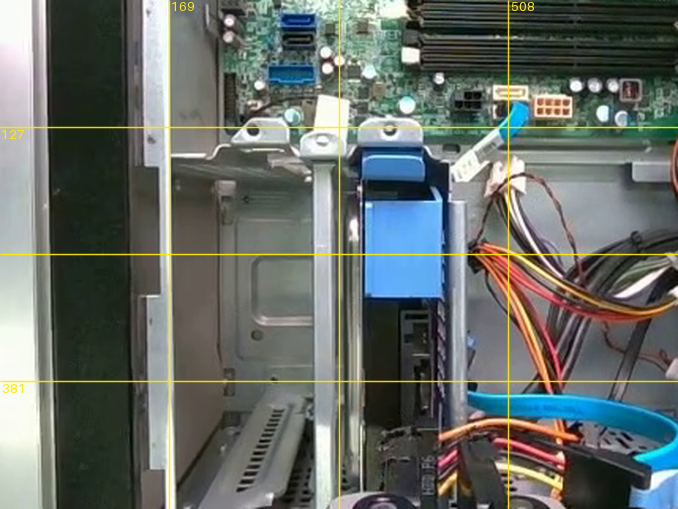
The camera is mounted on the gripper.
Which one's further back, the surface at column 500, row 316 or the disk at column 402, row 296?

The surface at column 500, row 316

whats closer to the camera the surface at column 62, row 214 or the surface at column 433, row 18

The surface at column 62, row 214

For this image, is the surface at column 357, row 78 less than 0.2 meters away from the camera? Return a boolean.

False

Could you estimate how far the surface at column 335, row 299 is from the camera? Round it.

0.18 meters

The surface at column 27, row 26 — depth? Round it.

0.15 meters

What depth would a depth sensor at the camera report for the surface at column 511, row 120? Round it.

0.26 meters

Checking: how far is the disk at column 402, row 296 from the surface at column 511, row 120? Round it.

0.12 meters

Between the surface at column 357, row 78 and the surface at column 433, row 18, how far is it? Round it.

0.05 meters

